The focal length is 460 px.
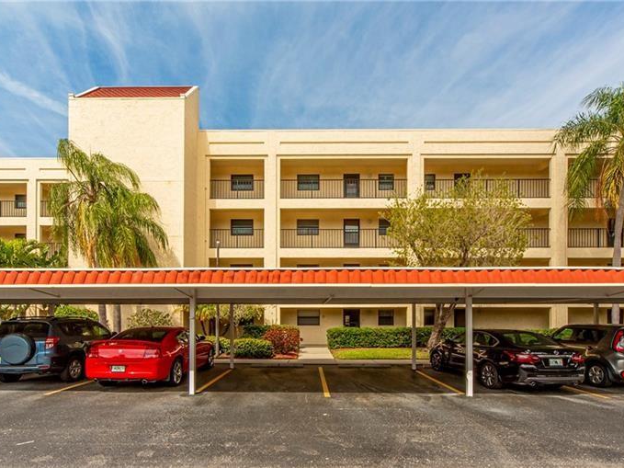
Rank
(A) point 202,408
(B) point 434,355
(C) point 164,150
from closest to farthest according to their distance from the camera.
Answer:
(A) point 202,408
(B) point 434,355
(C) point 164,150

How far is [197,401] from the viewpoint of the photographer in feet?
30.6

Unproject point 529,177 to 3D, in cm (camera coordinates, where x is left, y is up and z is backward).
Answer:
(-1198, 308, -2516)

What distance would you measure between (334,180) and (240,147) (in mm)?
5483

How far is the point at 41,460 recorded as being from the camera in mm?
5987

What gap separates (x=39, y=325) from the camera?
11092 millimetres

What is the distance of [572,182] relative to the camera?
19.6 meters

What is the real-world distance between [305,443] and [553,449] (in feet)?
11.3

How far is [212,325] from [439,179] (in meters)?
14.6

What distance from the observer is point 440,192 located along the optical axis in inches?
761

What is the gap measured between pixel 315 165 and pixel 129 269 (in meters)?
17.7

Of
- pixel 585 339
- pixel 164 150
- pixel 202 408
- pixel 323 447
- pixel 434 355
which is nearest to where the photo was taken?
pixel 323 447

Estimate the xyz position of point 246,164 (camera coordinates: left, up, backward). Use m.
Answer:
(3.56, 3.84, -25.62)

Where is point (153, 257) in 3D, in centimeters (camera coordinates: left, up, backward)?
(665, -101, -1978)

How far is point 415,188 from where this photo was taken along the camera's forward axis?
24021 mm

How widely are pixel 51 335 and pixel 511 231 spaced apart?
1497cm

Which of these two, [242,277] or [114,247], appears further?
[114,247]

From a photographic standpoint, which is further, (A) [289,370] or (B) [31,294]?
(A) [289,370]

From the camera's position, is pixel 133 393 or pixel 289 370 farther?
pixel 289 370

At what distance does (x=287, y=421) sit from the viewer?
7.71 meters

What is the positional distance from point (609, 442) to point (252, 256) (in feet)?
63.3

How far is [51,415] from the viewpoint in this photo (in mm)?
8176

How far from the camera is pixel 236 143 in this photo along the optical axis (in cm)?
2466
